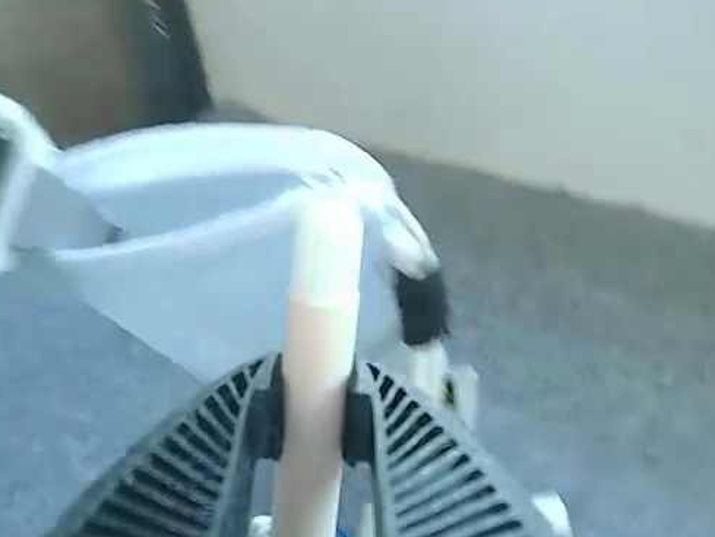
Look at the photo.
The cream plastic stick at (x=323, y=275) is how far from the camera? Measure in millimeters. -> About 120 millimeters.
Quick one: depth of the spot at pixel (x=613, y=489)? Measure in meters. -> About 0.318 meters.
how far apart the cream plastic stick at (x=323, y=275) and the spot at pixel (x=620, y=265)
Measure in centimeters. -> About 38.6 centimeters.
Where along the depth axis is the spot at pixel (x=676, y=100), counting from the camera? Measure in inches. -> About 18.0 inches.
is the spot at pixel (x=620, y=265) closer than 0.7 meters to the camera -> Yes.
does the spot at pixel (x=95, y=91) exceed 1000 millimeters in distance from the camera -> No.
